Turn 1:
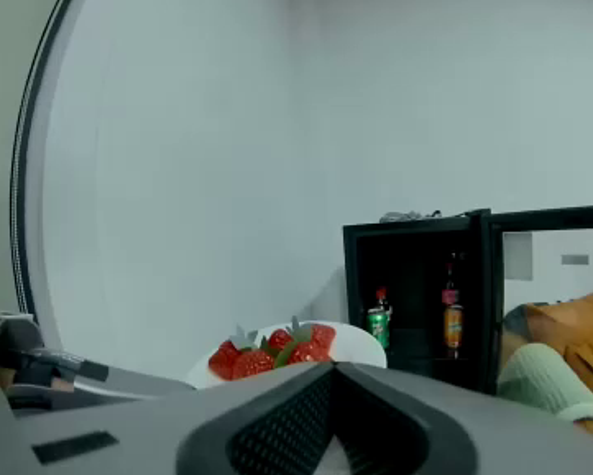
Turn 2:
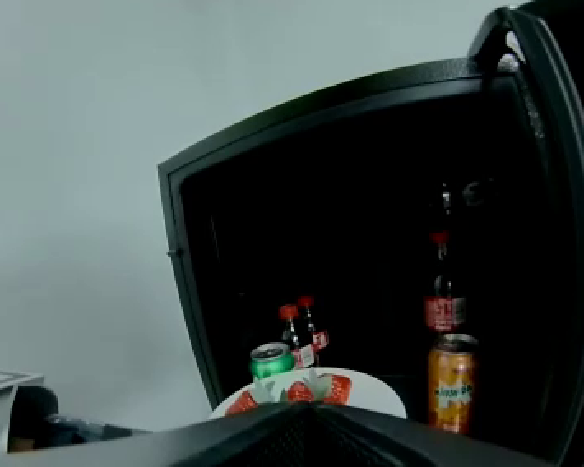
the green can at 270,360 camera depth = 278 millimeters.
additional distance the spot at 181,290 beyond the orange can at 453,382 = 77 millimeters.
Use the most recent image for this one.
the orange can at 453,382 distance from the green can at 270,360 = 213 millimeters.
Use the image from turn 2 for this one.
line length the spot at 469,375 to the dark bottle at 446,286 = 110 millimeters.
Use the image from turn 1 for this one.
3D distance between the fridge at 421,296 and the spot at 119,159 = 893 millimeters.
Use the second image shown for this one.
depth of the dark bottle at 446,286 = 267 millimeters.
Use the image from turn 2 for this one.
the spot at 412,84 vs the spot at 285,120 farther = The spot at 285,120.
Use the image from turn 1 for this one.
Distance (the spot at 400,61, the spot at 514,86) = 498 millimeters.
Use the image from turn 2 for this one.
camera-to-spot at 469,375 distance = 192 millimeters.
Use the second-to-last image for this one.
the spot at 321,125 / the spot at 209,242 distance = 746 millimeters.
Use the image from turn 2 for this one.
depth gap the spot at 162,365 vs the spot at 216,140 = 227 millimeters.
